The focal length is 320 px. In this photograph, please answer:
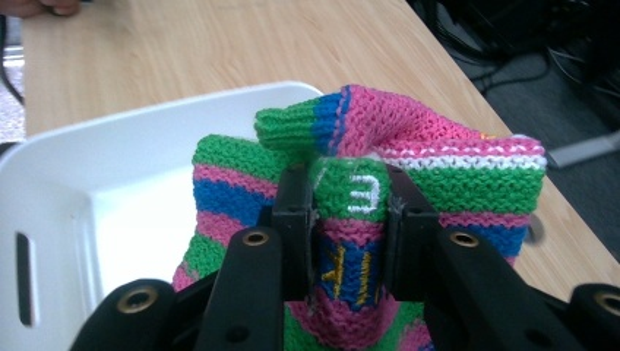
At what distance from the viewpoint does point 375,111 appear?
91 millimetres

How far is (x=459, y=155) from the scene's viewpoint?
0.094 meters

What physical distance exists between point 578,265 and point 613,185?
135.8 cm

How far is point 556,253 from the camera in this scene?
0.385m

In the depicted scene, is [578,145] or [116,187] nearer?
[116,187]

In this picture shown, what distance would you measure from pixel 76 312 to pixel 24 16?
40.8 centimetres

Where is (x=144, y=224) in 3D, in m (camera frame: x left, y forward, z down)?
(0.168, 0.322, 0.050)

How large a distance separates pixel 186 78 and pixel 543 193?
0.507 metres

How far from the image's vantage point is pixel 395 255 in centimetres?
7.5

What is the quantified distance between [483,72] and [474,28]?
0.870ft

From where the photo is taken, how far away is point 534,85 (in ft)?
5.146

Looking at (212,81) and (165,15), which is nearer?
(212,81)

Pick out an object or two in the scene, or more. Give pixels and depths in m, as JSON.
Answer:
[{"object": "tub", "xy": [94, 146], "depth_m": 0.290}]

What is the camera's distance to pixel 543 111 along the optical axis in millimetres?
1486

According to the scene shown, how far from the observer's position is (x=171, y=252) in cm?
31.4

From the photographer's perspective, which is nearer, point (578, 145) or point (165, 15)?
point (165, 15)

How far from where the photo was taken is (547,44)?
5.305 ft

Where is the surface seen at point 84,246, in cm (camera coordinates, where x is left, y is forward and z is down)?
(21.6, 30.2, 6.8)
